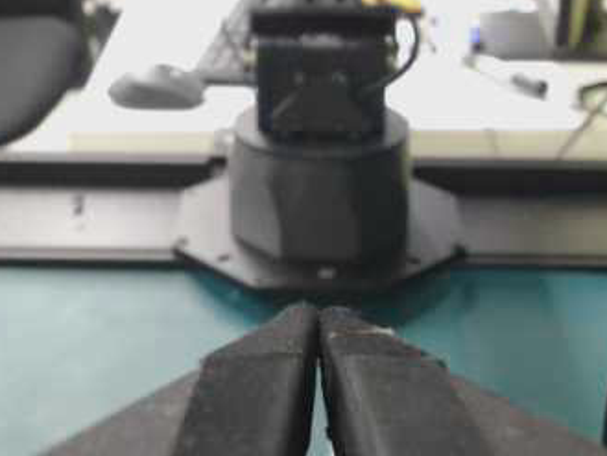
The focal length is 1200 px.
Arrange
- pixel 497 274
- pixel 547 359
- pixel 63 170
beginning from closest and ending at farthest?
pixel 547 359
pixel 497 274
pixel 63 170

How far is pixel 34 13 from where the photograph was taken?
205.3 centimetres

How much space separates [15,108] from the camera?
1802 mm

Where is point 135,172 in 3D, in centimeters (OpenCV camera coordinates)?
(-12.6, -4.1, 90.8)

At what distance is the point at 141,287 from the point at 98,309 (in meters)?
0.038

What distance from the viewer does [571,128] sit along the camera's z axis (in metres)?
1.106

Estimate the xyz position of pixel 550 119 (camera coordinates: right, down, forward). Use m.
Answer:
(0.230, -0.101, 1.123)

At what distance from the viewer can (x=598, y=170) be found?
0.895 metres

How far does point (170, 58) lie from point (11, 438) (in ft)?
2.259

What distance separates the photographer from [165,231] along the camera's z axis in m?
0.840

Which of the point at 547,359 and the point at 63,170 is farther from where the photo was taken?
the point at 63,170

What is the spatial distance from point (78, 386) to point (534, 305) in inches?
11.23

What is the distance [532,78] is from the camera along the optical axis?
1.197 metres

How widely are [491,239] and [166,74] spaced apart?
0.465m

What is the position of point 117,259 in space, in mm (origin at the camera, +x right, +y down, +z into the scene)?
(-121, 20, 779)

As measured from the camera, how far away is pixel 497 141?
1101 mm

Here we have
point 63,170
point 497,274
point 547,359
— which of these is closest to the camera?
point 547,359

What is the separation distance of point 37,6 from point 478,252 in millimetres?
1429

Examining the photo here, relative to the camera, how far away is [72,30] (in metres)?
2.070

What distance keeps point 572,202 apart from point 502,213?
5.8 centimetres

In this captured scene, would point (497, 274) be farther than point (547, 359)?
Yes

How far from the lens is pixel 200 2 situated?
1428 mm
